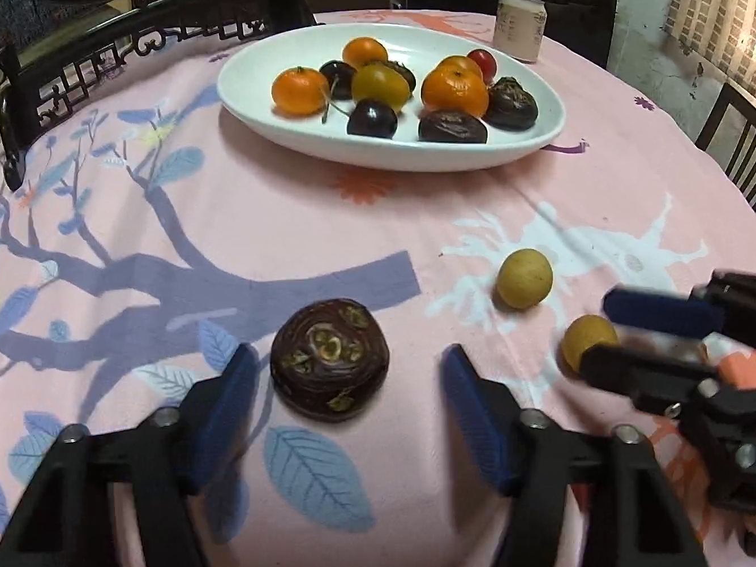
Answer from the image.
Query: Turn this picture upside down. Is the orange at <451, 87> then on the left or right of the round dark wrinkled fruit at <328, 353>?
Result: left
Query: To slide the white plate at <243, 85> toward the centre of the photo, which side of it should you push on, right or left?
Result: left
Query: If a scanner bar swept this photo starting at its right side, which would it pass over later, the orange at <451, 87> or the round dark wrinkled fruit at <328, 353>?
Result: the round dark wrinkled fruit
